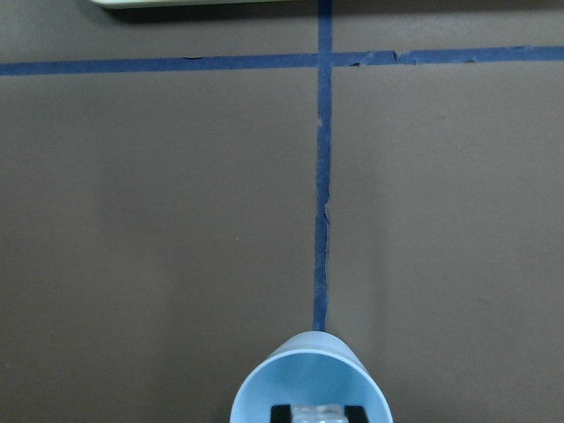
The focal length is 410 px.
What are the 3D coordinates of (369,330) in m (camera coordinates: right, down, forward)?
(0.058, 0.080, 0.272)

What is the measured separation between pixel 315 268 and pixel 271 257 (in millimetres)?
31

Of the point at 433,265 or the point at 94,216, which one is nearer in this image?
the point at 433,265

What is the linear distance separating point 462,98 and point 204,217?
19.4cm

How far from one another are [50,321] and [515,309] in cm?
32.2

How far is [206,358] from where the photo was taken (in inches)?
11.14

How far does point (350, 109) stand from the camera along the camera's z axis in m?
0.281

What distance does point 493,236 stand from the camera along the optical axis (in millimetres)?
267

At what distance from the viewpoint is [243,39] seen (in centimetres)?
29.3

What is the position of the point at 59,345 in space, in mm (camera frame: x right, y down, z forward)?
(-162, 98, 295)

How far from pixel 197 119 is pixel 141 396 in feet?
0.656

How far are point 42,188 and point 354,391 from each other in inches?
10.38

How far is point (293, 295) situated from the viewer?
0.279 meters

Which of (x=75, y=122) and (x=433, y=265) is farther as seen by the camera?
(x=75, y=122)

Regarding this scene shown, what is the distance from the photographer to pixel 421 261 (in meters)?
0.271

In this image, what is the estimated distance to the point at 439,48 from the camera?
0.277 m

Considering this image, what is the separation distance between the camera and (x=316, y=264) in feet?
0.913

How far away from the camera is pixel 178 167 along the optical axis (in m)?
0.293

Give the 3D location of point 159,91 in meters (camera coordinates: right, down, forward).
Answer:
(-0.091, -0.087, 0.298)

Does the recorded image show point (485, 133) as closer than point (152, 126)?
Yes

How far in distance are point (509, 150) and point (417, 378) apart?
0.532 ft
